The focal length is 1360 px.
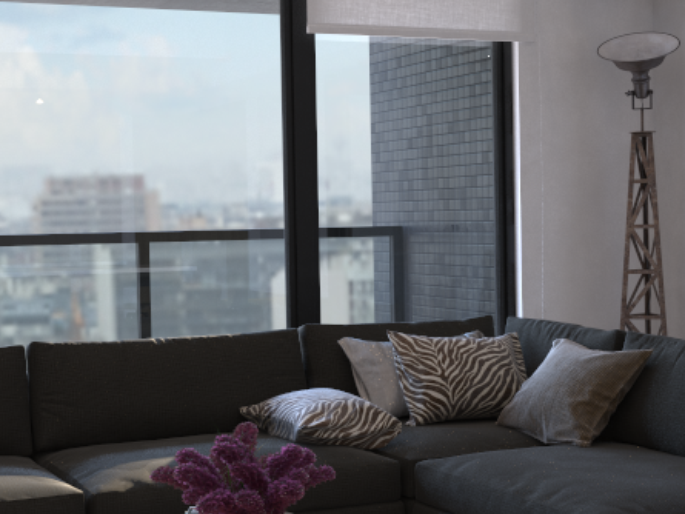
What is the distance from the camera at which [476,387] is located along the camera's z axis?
4.57m

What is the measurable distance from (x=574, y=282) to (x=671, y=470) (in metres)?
2.16

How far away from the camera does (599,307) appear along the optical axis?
5870mm

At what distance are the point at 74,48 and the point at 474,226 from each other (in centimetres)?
181

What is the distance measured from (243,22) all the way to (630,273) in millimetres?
1883

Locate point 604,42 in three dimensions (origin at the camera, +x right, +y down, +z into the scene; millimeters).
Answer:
(1084, -889, 5665)

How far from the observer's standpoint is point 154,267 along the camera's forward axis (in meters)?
5.12

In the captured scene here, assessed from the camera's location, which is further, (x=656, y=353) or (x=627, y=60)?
(x=627, y=60)

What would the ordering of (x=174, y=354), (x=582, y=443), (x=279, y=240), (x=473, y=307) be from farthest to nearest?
(x=473, y=307)
(x=279, y=240)
(x=174, y=354)
(x=582, y=443)

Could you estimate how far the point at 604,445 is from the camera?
4159 mm

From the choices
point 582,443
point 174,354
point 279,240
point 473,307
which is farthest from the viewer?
point 473,307

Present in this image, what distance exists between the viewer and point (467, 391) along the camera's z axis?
179 inches

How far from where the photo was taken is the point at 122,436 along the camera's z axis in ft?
14.5

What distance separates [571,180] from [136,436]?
2.32 meters

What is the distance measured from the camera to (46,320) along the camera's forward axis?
195 inches

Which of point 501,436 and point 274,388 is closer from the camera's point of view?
point 501,436

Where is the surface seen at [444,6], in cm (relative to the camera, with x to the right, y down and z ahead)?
(41, -101, 551)

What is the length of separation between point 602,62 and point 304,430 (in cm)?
251

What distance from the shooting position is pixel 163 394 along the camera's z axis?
4.49 metres

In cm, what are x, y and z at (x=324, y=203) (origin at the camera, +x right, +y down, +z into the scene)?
(-7, -21, 541)

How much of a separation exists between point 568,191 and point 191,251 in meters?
1.67

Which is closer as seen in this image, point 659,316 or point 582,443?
point 582,443

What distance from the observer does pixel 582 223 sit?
5823mm
